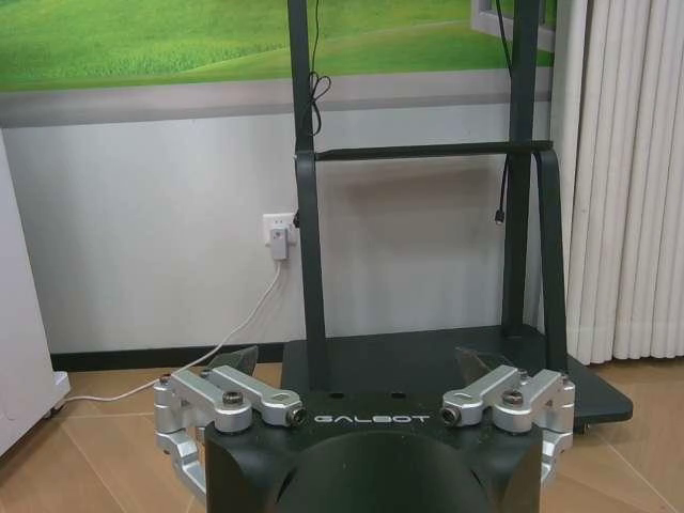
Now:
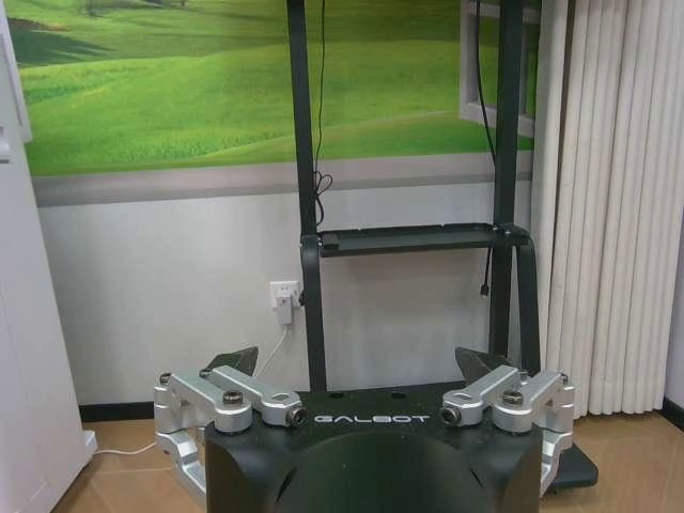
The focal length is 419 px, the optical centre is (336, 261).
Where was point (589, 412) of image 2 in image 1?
[614, 356]
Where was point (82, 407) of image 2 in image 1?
[55, 356]
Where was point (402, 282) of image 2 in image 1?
[408, 216]
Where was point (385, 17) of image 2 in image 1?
out of view
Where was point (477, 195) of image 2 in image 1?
[490, 117]
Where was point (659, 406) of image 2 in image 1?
out of view
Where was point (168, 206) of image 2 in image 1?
[150, 128]
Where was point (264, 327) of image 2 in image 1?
[256, 267]
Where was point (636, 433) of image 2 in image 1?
[667, 378]
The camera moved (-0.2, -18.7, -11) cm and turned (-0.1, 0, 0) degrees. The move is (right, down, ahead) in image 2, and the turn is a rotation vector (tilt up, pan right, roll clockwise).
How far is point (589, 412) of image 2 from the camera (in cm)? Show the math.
In image 1: (614, 356)
Lens distortion: small
With the camera's turn undone = (614, 356) rotated by (0.1, 0, 0) degrees = (614, 355)
Shift in y = 355 - 412 = -57 px
Pixels from centre = 355 - 261 = 94 px
Depth = (focal length * move down - pixels from centre * move ahead) / shift = (419 * (-18.7) - 94 * (-11)) / (-57) = (-7835.3 - (-1034)) / (-57) = -6801.3 / (-57) = 119.3 cm
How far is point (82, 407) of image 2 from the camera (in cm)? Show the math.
In image 1: (55, 356)
Lens distortion: small
With the camera's turn undone = (55, 356) rotated by (0.1, 0, 0) degrees = (55, 355)
Shift in y = 355 - 407 = -52 px
Pixels from centre = 355 - 261 = 94 px
Depth = (focal length * move down - pixels from centre * move ahead) / shift = (419 * (-18.7) - 94 * (-11)) / (-52) = (-7835.3 - (-1034)) / (-52) = -6801.3 / (-52) = 130.8 cm
